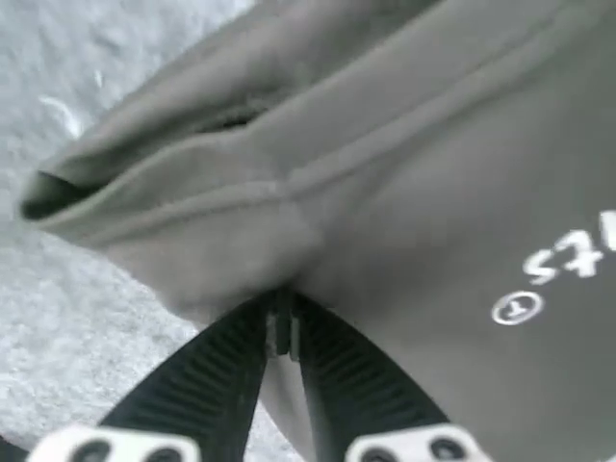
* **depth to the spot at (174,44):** 3.7 in
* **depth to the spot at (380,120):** 3.8 in
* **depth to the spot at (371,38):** 3.5 in
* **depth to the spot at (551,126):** 3.7 in
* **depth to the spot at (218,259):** 4.9 in
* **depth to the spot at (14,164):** 4.6 in
